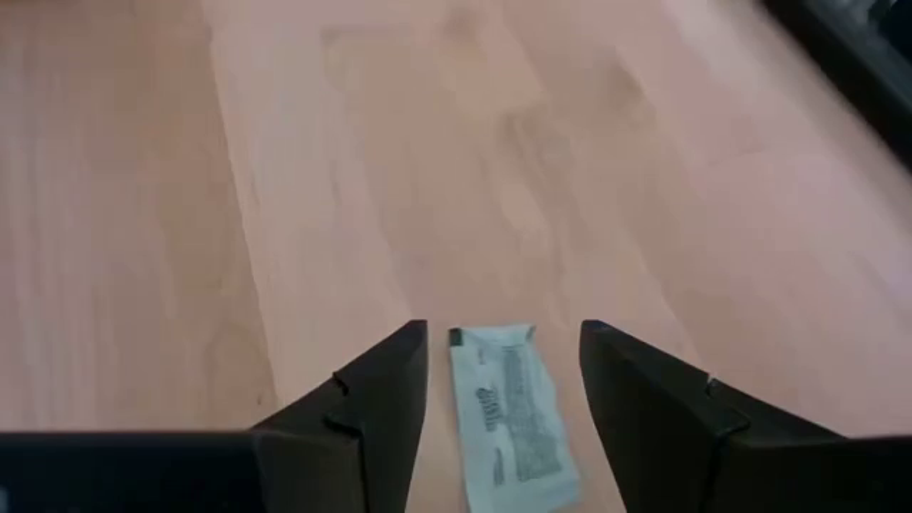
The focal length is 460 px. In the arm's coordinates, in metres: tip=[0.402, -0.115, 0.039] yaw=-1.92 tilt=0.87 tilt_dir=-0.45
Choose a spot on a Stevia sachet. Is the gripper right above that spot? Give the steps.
Stevia sachet: pixel (510, 409)
Going straight down, the gripper lands at: (473, 387)
Gap right in the picture ≈ 0.012 m
Gap up in the picture ≈ -0.006 m
Picture right, in the arm's axes = (cos(yaw), sin(yaw)) = (cos(-1.92), sin(-1.92)) = (-0.342, -0.940)
Picture up, in the arm's axes = (-sin(yaw), cos(yaw)) = (0.940, -0.342)
Move = gap right × picture right + gap up × picture up = 0.012 × (-0.342, -0.940) + (-0.006) × (0.940, -0.342) = (-0.010, -0.009) m
New position = tip + move = (0.402, -0.115) + (-0.010, -0.009) = (0.392, -0.124) m
Length of the move = √((-0.010)² + (-0.009)²) = 0.013 m
Lined up (within 0.02 m)? 0.013 < 0.02, so yes
